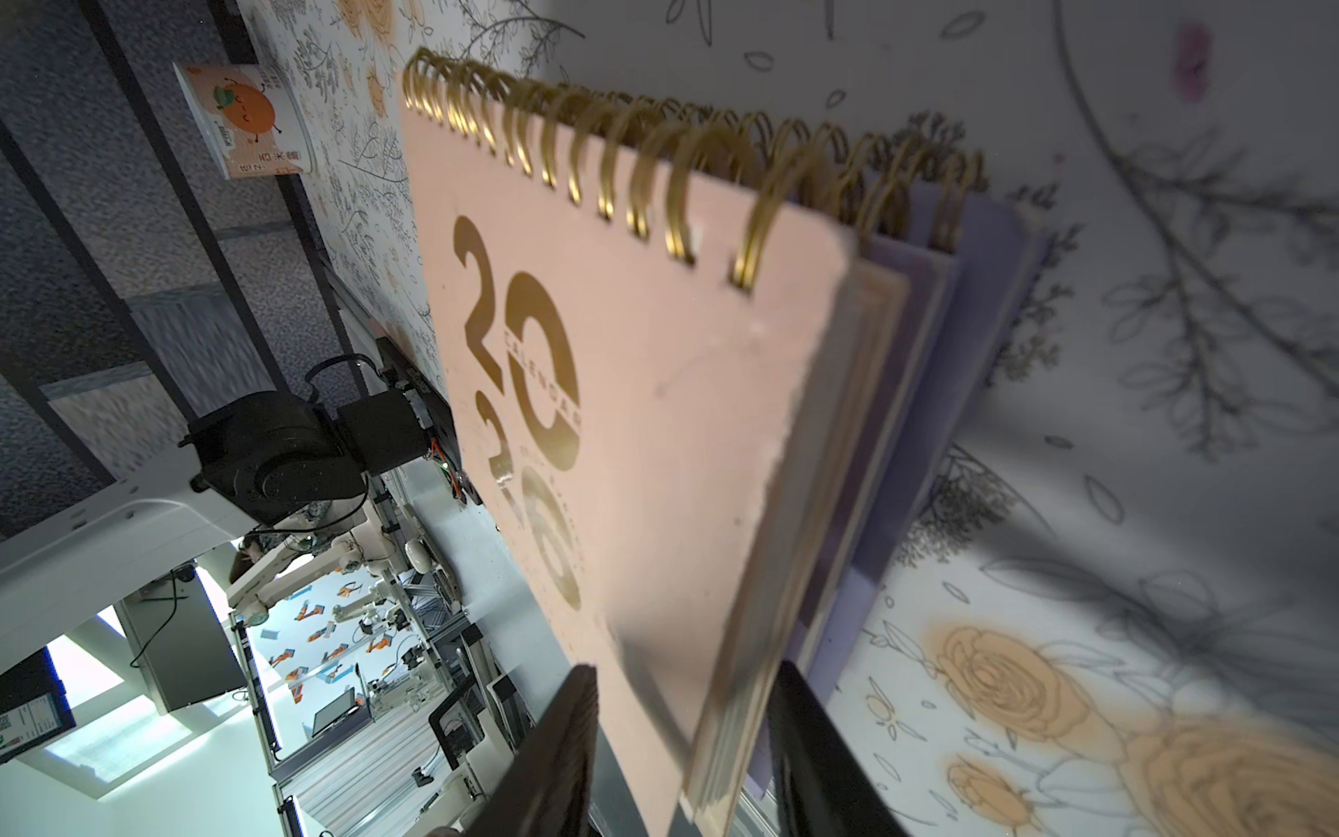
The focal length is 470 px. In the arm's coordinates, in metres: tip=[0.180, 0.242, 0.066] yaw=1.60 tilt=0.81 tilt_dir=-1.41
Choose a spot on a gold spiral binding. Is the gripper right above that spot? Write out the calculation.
Gold spiral binding: pixel (848, 167)
Where the gripper would land: (830, 538)
Offset right in the picture ≈ -0.011 m, ignoring height (the point only appears right of the landing spot because of the viewpoint)
Offset up in the picture ≈ 0.084 m
Picture right, in the arm's axes = (cos(yaw), sin(yaw)) = (cos(1.60), sin(1.60)) = (-0.029, 1.000)
Picture up, in the arm's axes = (-sin(yaw), cos(yaw)) = (-1.000, -0.029)
Move = offset right × picture right + offset up × picture up = -0.011 × (-0.029, 1.000) + 0.084 × (-1.000, -0.029) = (-0.084, -0.013) m
Goal = tip + move = (0.180, 0.242) + (-0.084, -0.013) = (0.096, 0.229) m
Length of the move = √((-0.084)² + (-0.013)²) = 0.085 m
Lined up (within 0.02 m)? 0.085 ≥ 0.02, so no
